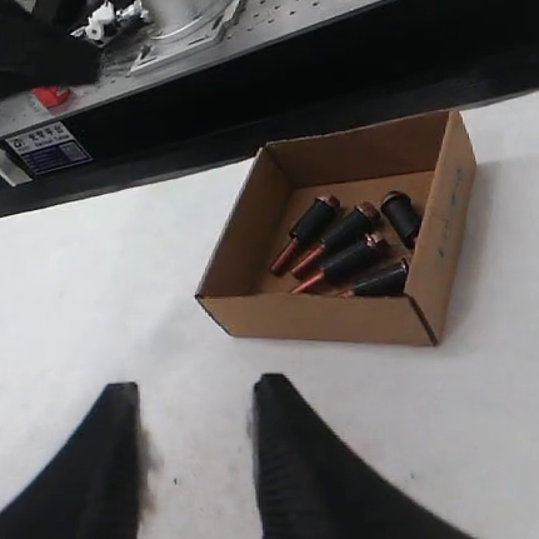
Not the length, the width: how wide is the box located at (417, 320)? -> 15.9 centimeters
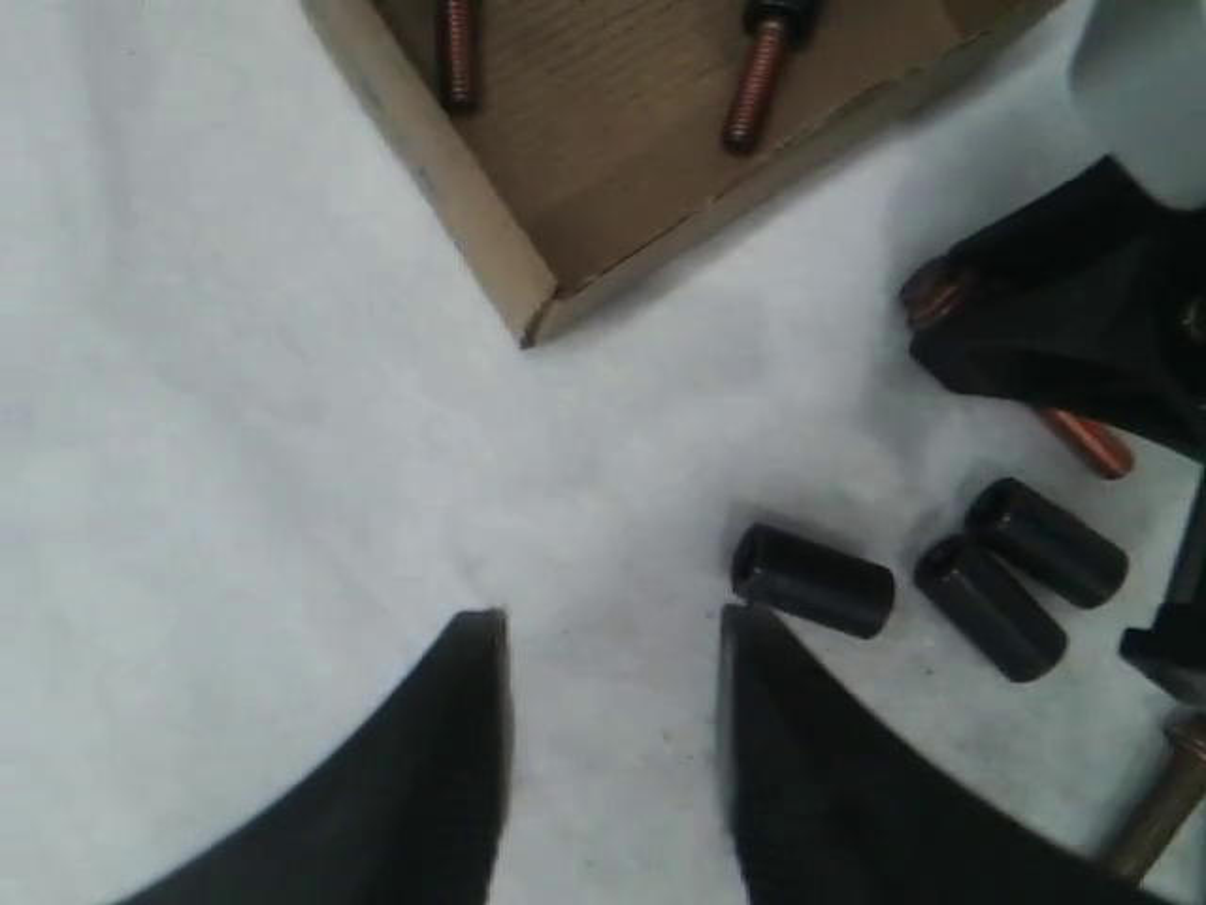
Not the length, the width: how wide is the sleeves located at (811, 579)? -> 1.7 centimeters
